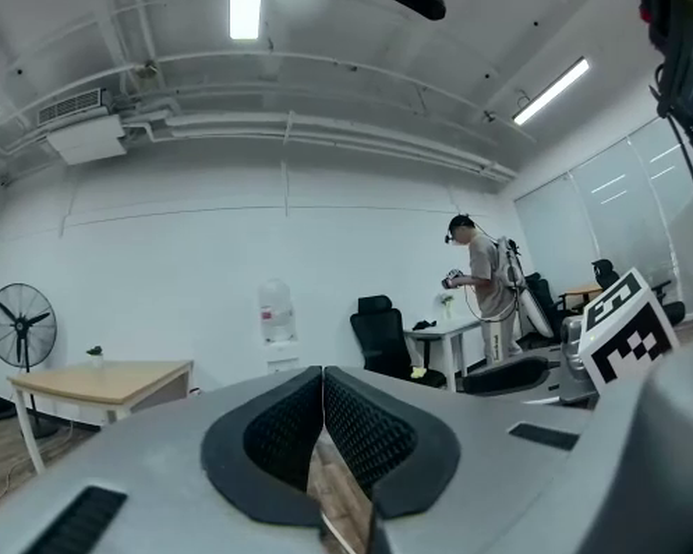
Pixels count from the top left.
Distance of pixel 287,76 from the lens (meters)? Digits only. 1.757
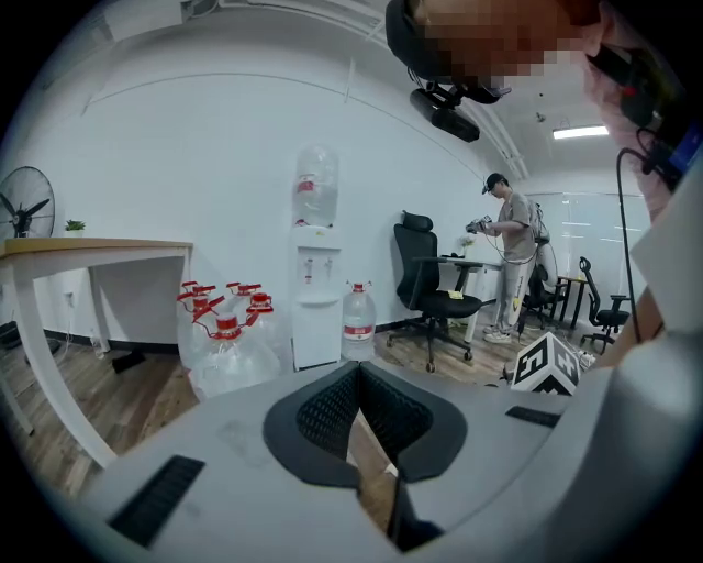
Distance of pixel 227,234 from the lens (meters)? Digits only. 0.832
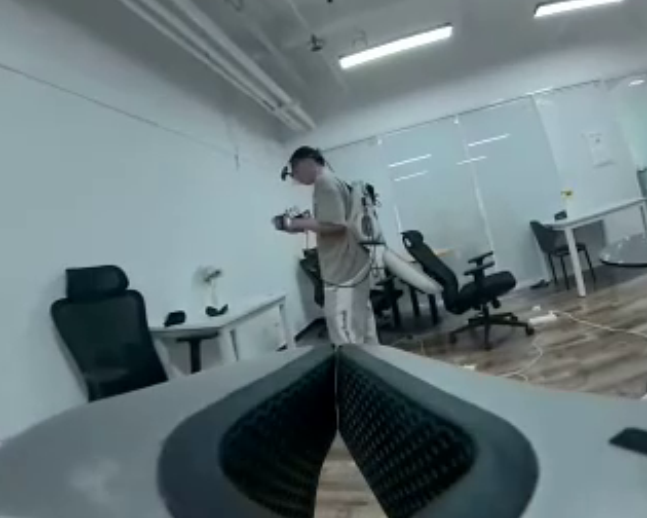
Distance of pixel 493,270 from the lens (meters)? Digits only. 3.548
